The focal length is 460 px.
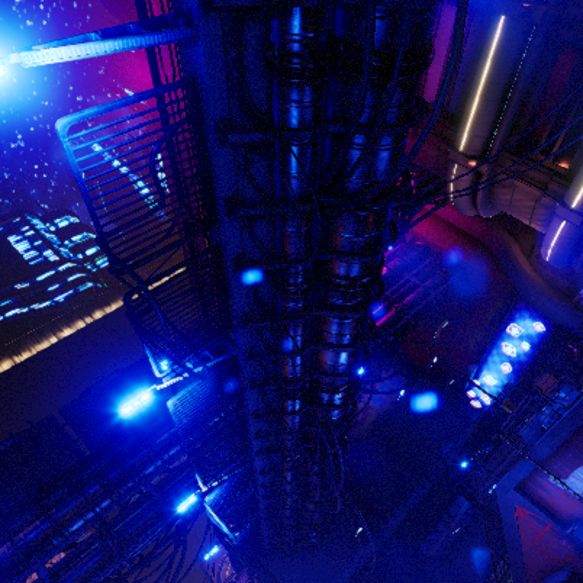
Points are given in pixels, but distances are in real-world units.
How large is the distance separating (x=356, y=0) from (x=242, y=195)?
3885 millimetres

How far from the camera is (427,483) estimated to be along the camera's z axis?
111ft

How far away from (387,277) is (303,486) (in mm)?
15179

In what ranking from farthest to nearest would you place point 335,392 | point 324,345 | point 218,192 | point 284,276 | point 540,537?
point 540,537 → point 335,392 → point 324,345 → point 284,276 → point 218,192

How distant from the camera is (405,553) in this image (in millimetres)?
31040

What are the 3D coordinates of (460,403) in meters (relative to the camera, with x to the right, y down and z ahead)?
(14.09, 9.42, 36.79)

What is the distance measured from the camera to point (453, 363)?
1462 inches

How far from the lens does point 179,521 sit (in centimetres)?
2020

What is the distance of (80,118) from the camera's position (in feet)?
22.5

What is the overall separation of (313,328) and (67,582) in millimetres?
15599

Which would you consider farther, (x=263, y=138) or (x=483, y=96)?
(x=483, y=96)

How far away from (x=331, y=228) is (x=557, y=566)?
17988 millimetres

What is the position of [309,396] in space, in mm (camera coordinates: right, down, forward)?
(695, 3779, 16130)

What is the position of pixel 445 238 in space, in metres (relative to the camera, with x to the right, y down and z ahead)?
(11.20, -3.66, 32.96)

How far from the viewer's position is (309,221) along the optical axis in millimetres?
9881

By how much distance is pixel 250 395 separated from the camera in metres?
14.5

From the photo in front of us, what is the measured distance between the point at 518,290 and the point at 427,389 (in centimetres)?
1315

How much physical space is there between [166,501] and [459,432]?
23682mm

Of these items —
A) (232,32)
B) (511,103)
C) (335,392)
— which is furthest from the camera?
(511,103)

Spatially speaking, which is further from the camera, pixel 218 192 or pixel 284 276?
pixel 284 276

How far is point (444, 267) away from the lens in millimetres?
32134

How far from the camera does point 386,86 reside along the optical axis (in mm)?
8002

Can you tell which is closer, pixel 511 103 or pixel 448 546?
pixel 511 103
